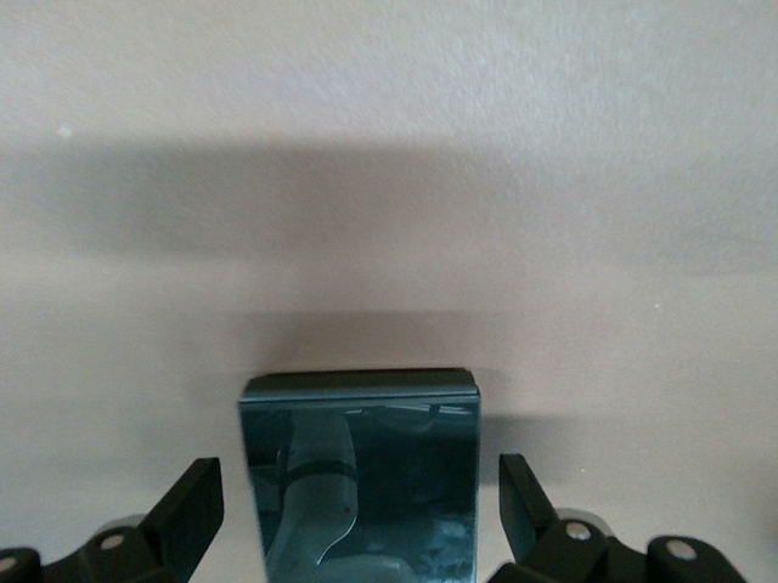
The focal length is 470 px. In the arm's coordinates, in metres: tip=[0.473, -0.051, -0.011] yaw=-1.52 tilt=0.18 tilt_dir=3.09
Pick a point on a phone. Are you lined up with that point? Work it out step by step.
Phone: at (360, 474)
Spot straight below the gripper: (361, 464)
Error right in the picture ≈ 0.002 m
Error up in the picture ≈ 0.013 m, ignoring height (the point only appears below the landing spot because of the viewpoint)
Picture right, in the arm's axes = (cos(yaw), sin(yaw)) = (cos(-1.52), sin(-1.52)) = (0.051, -0.999)
Picture up, in the arm's axes = (-sin(yaw), cos(yaw)) = (0.999, 0.051)
Move = error right × picture right + error up × picture up = 0.002 × (0.051, -0.999) + 0.013 × (0.999, 0.051) = (0.013, -0.001) m
New position = tip + move = (0.473, -0.051) + (0.013, -0.001) = (0.486, -0.052) m
Length of the move = √(0.013² + (-0.001)²) = 0.013 m
Lined up (within 0.02 m)? 0.013 < 0.02, so yes
